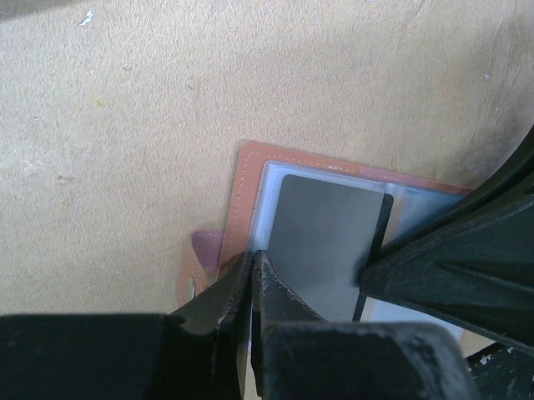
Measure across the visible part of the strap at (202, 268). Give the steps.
Physical span: about 1.7 cm
Opposite edges: (180, 264), (216, 271)
Span in pixels = sqrt((216 - 180)^2 + (271 - 264)^2) = 37 px
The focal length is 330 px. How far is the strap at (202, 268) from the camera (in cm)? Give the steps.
Depth = focal length * physical span / span in pixels = 330 * 1.7 / 37 = 15.2 cm
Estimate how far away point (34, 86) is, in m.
0.118
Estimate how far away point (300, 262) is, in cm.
15.8
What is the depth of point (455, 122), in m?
0.172
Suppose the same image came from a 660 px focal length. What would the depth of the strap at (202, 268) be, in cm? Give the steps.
Depth = focal length * physical span / span in pixels = 660 * 1.7 / 37 = 30.3 cm
